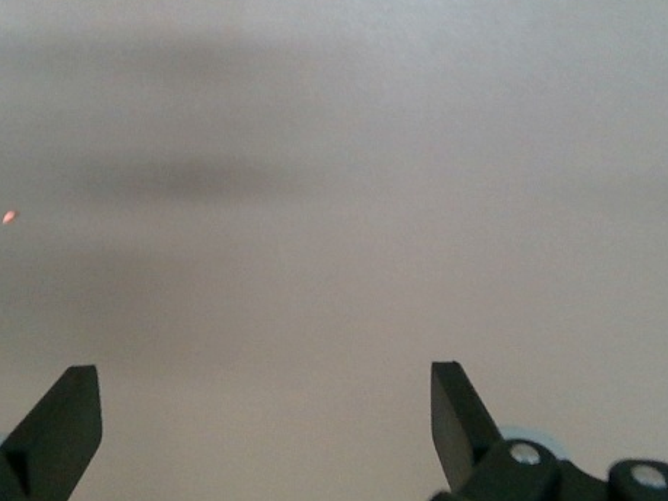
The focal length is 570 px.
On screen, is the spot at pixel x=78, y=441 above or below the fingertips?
The spot at pixel x=78, y=441 appears below the fingertips in the 2D image.
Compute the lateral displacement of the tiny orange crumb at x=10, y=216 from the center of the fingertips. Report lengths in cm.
From here, 24.4 cm left.
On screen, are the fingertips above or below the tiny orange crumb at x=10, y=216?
The fingertips appear below the tiny orange crumb at x=10, y=216 in the photo.
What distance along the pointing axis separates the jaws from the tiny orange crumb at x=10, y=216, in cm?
33.3 cm more.
